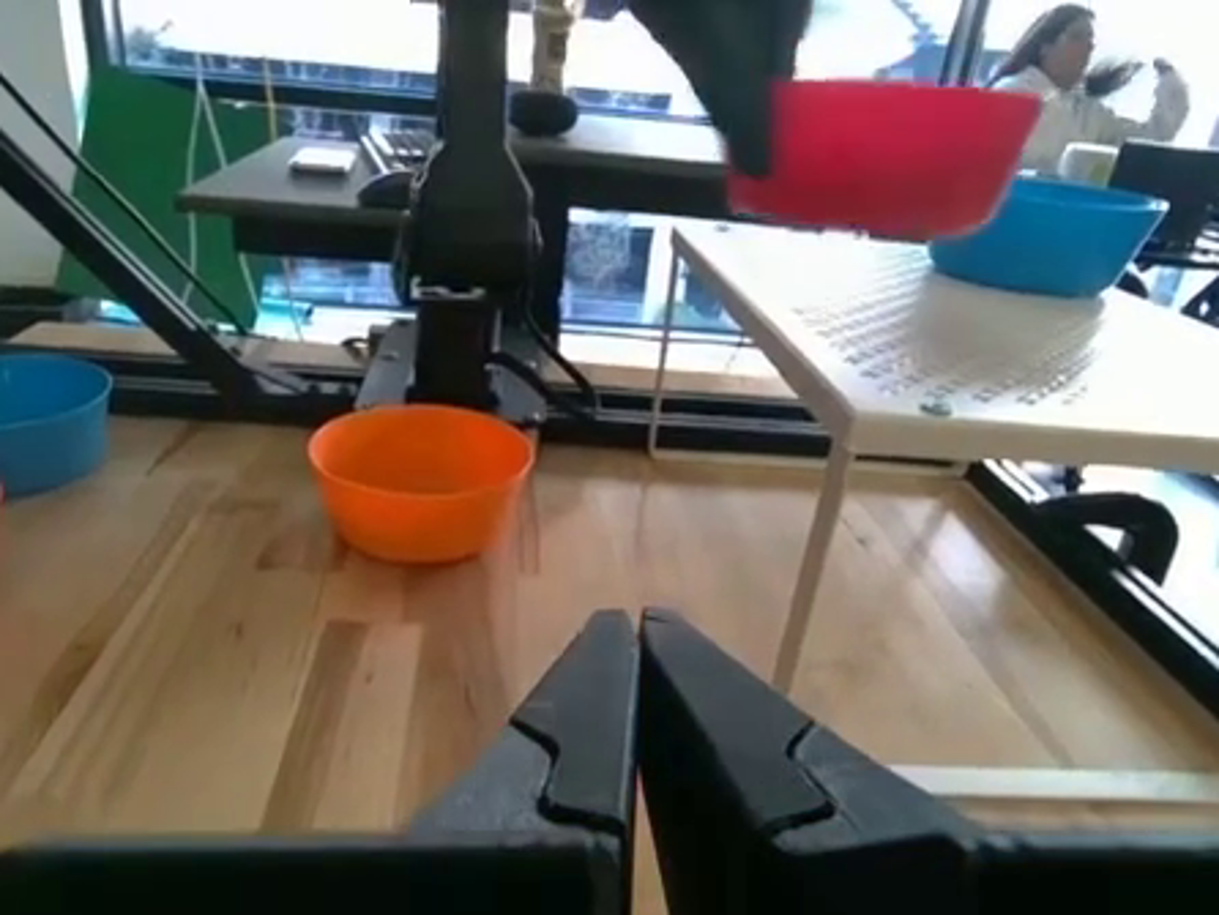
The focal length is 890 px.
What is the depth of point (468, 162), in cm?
53.4
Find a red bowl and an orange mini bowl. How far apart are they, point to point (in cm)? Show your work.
Red bowl: at (897, 151), depth ≈ 29.9 cm
Orange mini bowl: at (422, 465), depth ≈ 52.0 cm
Gap in the image plane ≈ 21.8 cm
Depth gap = 52.0 - 29.9 = 22.1 cm
Distance = √(gap in the image plane² + depth gap²) = √(21.8² + 22.1²) = 31.0 cm
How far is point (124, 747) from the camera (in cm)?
32.6
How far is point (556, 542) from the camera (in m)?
0.490
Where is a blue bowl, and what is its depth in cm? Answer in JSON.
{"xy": [1053, 247], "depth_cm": 43.9}
